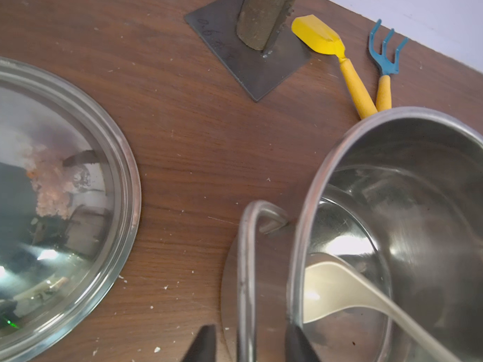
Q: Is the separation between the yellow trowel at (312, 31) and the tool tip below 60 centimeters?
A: yes
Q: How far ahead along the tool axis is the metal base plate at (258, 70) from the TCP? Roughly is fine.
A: 35 centimeters in the pointing direction.
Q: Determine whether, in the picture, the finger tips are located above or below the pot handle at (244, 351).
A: The finger tips appear above the pot handle at (244, 351) in the picture.
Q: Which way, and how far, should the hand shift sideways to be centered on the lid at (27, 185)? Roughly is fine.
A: About 21 centimeters to the left.
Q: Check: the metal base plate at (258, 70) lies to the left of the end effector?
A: no
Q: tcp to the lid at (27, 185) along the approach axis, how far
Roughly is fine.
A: About 14 centimeters, forward only.
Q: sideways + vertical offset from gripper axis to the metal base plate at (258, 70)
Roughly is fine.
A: Move 2 centimeters to the right and 8 centimeters up.
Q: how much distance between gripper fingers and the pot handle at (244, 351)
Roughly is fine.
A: About 1 centimeter.
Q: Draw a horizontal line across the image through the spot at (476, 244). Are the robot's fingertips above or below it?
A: In the image, the robot's fingertips are below the spot at (476, 244).
